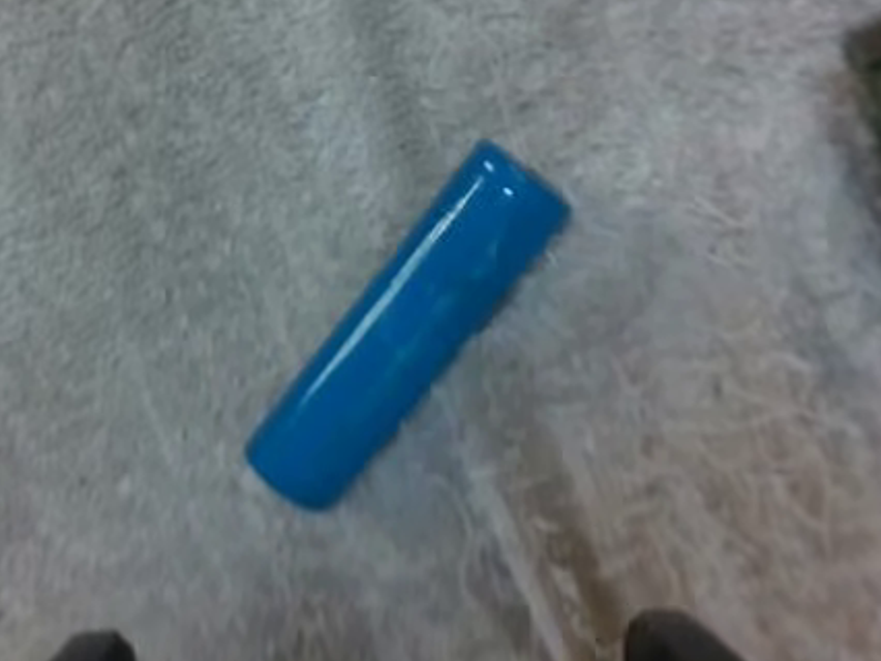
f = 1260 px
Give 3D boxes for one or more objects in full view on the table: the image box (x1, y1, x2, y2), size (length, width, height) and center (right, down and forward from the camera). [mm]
blue cylinder: [246, 140, 569, 508], [63, 17, 18], [-5, 1, 202] mm

